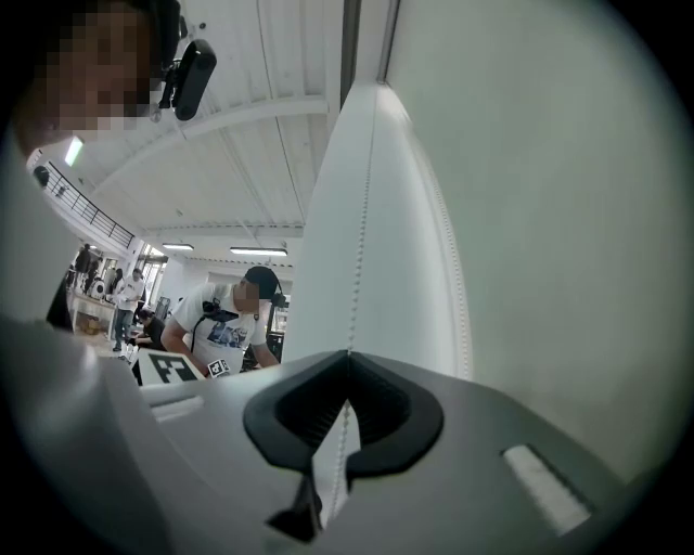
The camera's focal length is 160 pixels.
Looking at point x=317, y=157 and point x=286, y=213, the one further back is point x=286, y=213.
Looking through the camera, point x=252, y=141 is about 4 feet away.
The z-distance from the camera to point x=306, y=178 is 6 feet.
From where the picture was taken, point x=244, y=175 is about 5 feet away.
